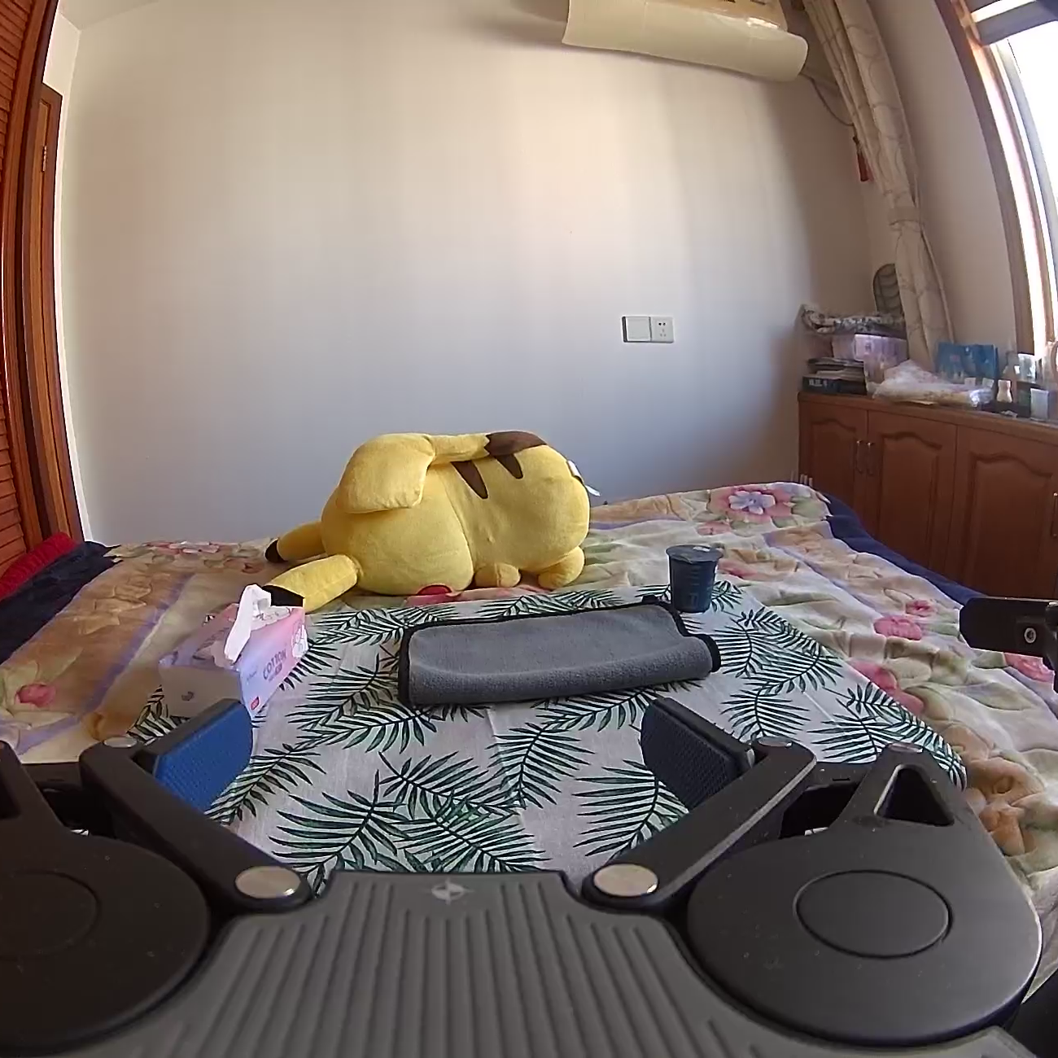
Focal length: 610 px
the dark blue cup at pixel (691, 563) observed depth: 61.2 centimeters
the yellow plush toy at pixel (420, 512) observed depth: 76.0 centimeters
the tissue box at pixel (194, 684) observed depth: 45.5 centimeters
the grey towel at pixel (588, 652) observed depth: 53.1 centimeters
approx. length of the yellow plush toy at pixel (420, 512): 43.1 centimeters
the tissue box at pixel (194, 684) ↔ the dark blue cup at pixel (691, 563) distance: 49.9 centimeters
